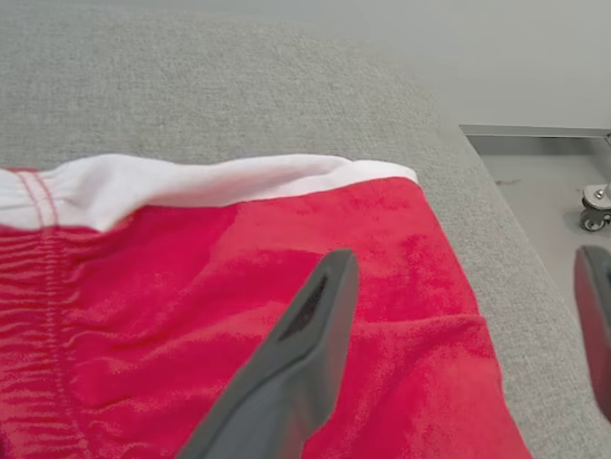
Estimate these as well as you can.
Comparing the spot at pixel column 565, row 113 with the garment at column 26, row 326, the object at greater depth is the spot at pixel column 565, row 113.
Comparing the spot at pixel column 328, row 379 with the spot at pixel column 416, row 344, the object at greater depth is the spot at pixel column 416, row 344.
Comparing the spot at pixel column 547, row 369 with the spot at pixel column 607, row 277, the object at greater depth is the spot at pixel column 547, row 369.
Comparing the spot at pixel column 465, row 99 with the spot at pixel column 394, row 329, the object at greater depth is the spot at pixel column 465, row 99.
